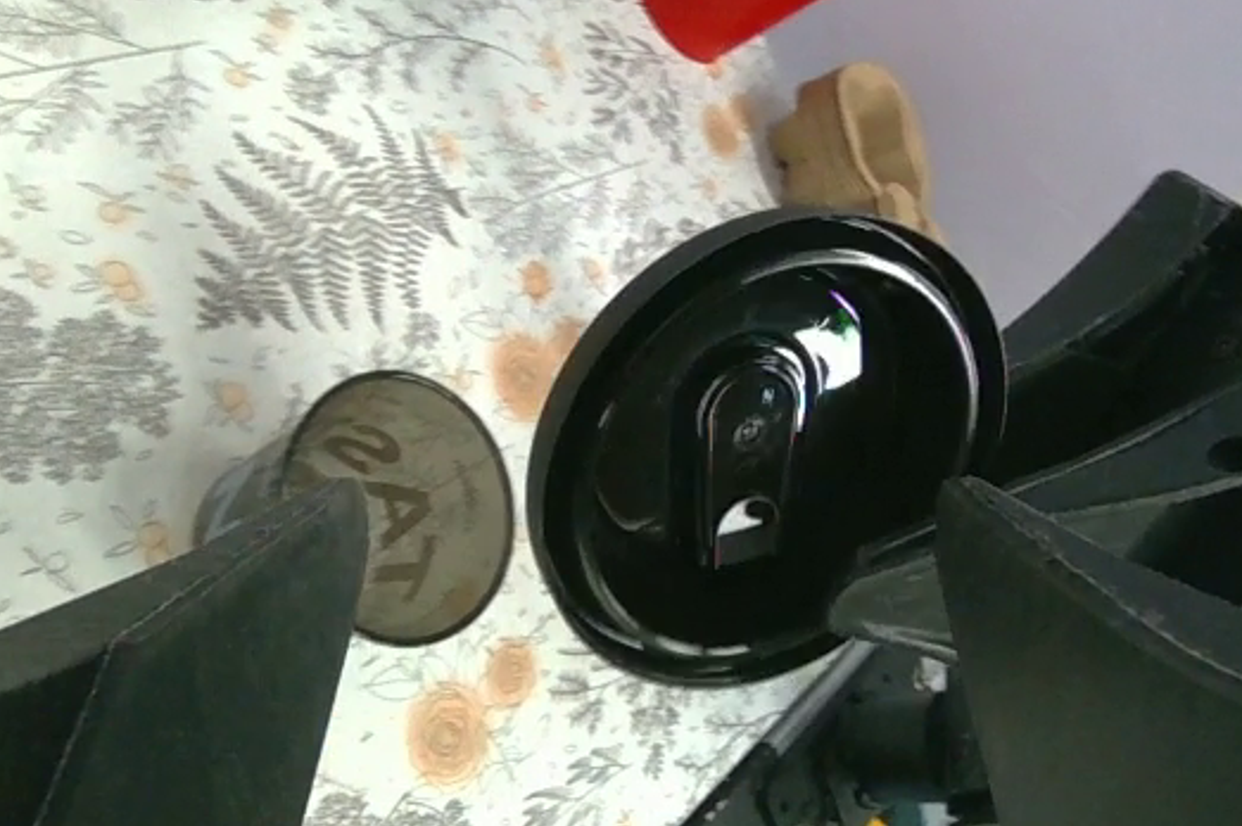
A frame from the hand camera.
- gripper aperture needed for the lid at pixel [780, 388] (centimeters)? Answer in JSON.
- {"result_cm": 8.6}
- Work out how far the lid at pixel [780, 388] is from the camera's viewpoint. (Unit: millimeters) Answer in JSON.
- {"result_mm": 173}
